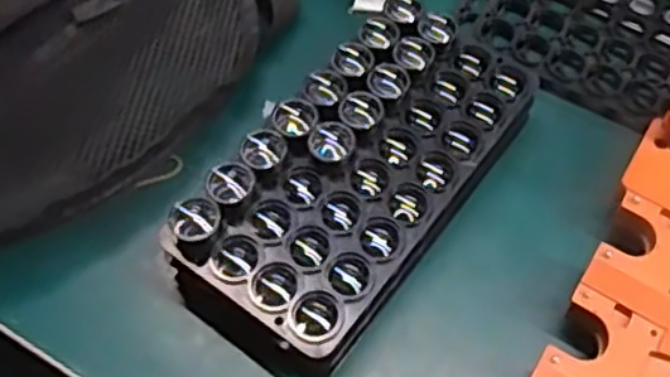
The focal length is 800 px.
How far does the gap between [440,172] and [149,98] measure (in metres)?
0.164

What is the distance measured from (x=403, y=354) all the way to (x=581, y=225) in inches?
4.88

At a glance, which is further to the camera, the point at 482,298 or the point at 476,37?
the point at 476,37

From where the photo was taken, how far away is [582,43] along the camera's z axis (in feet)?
1.568

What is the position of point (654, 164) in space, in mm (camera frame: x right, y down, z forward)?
(167, -12, 404)

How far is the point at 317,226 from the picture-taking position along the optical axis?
394 millimetres

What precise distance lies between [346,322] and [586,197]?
165 mm

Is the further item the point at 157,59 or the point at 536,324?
the point at 157,59

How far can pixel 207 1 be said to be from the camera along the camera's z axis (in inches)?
18.70

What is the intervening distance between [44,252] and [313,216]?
0.132 m

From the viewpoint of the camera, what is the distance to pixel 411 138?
414mm

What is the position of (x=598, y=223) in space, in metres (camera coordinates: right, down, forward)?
(0.147, 0.020, 0.436)

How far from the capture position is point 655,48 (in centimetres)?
47.4

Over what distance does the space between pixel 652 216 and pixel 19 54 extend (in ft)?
1.142

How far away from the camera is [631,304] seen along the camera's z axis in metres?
0.370

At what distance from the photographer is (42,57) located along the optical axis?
457 millimetres

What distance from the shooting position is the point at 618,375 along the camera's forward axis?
0.355 meters

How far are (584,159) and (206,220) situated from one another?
0.721ft

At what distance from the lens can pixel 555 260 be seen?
1.391 feet

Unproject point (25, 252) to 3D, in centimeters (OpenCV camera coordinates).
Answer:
(-14.6, 2.9, 41.2)

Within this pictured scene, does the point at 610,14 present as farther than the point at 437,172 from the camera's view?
Yes
